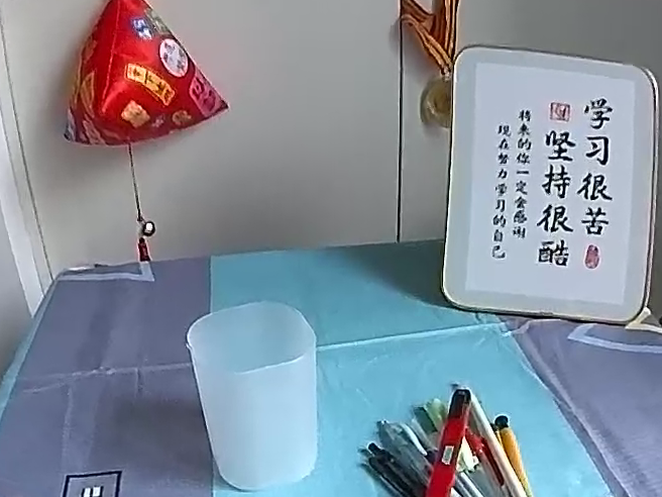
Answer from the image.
[request] To crop away whatever lies beyond the translucent empty cup, on the side opposite the red hanging ornament, which edge of the image would you trim, right or left?
[reply] Right.
[request] Taking the top-left corner as the origin, which would have the minimum y pixel coordinate, the translucent empty cup or the red hanging ornament?
[reply] The red hanging ornament.
[request] Trading the positions of the red hanging ornament and the translucent empty cup, which of them, the red hanging ornament or the translucent empty cup, moves to the left?
[reply] The translucent empty cup.
[request] Applying a synthetic depth-of-field filter focused right near the lens, which would lose more detail, the red hanging ornament or the translucent empty cup?
[reply] The red hanging ornament.
